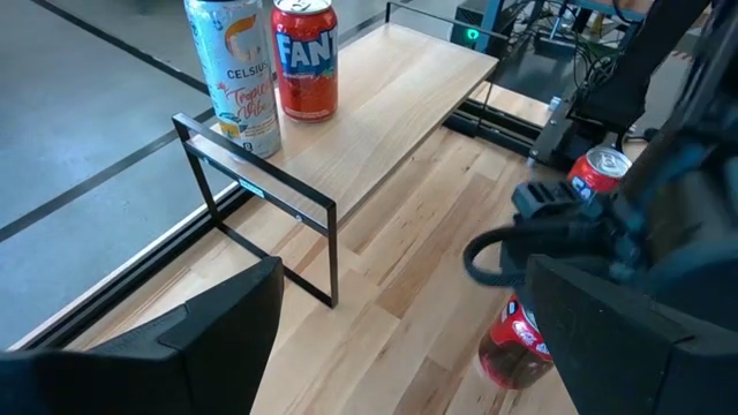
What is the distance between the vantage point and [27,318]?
4.281 feet

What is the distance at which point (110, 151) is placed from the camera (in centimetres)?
186.8

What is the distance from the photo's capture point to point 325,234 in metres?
0.34

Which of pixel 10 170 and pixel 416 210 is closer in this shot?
pixel 416 210

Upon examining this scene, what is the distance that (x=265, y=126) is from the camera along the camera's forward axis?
14.01 inches

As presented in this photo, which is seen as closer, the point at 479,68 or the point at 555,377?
the point at 555,377

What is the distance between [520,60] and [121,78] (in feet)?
8.21

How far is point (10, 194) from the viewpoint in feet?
5.43

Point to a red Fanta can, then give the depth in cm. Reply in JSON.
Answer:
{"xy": [306, 58], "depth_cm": 35.9}

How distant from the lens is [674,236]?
0.15 m

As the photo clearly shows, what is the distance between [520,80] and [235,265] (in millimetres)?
2196

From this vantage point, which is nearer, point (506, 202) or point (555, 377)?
point (555, 377)

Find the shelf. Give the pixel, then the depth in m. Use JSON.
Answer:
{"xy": [398, 98], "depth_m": 0.470}

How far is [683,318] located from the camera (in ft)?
0.22

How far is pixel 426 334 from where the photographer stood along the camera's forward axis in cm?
42.5

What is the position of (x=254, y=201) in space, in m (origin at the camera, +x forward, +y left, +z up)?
(0.540, 0.170, 0.013)

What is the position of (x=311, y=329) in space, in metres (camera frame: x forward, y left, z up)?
(0.423, 0.068, -0.135)

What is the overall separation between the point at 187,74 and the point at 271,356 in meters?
2.46

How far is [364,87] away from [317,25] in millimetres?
146
